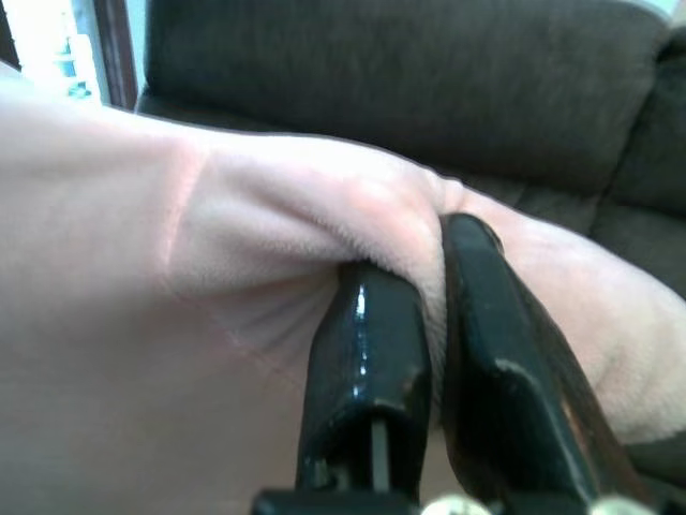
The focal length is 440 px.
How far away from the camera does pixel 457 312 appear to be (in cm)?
6.4

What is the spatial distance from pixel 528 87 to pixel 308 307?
0.507 metres

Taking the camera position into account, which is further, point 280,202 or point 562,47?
point 562,47

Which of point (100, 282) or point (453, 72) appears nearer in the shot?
point (100, 282)

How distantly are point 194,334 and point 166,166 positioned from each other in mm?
37

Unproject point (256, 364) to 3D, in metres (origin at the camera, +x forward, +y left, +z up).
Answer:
(0.090, 0.018, -0.024)

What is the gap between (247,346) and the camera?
88 millimetres

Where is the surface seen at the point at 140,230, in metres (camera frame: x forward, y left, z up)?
(0.090, 0.043, 0.004)

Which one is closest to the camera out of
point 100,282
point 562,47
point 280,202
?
point 280,202

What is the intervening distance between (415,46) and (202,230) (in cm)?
49.5

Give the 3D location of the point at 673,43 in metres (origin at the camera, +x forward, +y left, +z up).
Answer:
(0.496, -0.383, 0.234)

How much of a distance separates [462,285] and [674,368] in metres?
0.043

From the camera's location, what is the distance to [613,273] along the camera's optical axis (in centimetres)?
8.1

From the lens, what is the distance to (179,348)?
0.094 metres

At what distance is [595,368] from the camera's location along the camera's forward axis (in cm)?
7.3

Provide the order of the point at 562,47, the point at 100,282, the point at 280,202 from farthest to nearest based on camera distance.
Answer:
1. the point at 562,47
2. the point at 100,282
3. the point at 280,202

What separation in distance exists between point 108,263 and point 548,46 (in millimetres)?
538

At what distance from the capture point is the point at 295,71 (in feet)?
1.780

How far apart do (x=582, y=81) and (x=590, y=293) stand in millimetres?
510

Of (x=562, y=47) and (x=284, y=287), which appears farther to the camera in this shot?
(x=562, y=47)

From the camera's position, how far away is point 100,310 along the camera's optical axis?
0.097 meters

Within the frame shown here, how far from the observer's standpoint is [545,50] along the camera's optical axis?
0.487m

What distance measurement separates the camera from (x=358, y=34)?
1.685 feet
